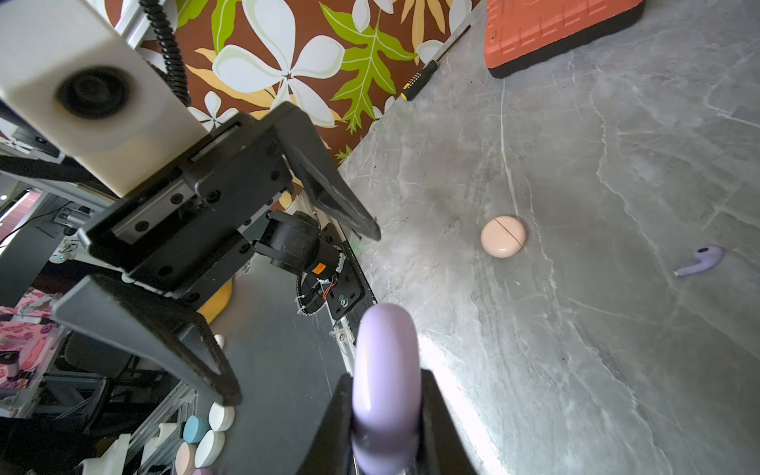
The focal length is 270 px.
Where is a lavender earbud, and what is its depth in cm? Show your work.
Position in the image: (386, 398)
Edge pixels: (353, 389), (421, 389)
Apparent span = 421 - 353 = 68 px
Actual span: about 2.0 cm
Distance from the camera = focal length * actual span / apparent span = 270 * 2.0 / 68 = 7.9 cm
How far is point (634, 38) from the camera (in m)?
0.339
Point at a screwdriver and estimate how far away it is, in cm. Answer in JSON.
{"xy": [420, 78], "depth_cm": 56.8}
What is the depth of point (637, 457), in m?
0.206
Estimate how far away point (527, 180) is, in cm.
35.1
